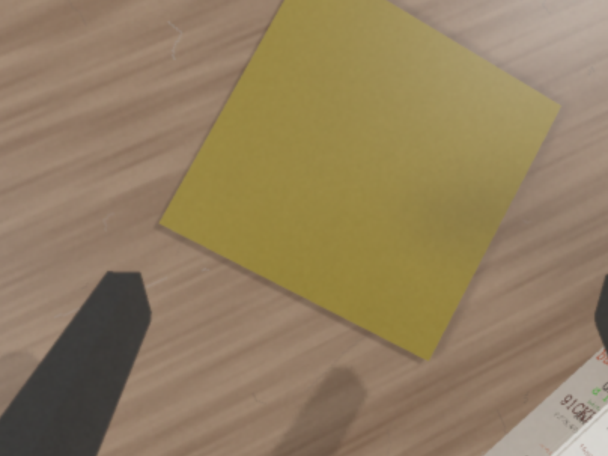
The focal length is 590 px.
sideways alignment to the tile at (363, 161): 3 mm to the left
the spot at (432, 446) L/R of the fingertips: right
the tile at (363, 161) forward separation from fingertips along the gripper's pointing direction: 66 mm
